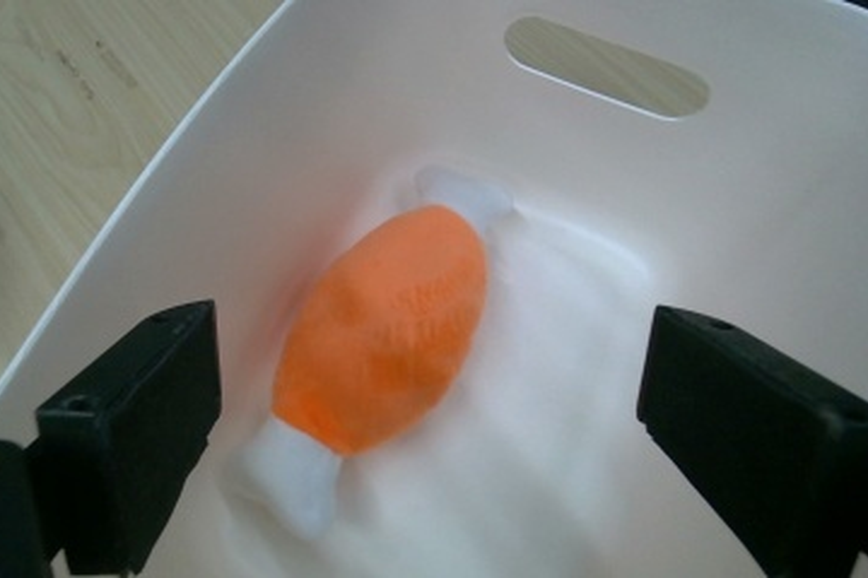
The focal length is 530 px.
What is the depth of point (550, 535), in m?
0.23
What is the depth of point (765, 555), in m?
0.07
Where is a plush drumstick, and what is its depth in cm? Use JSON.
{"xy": [377, 348], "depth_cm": 21.6}
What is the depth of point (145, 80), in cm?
33.7
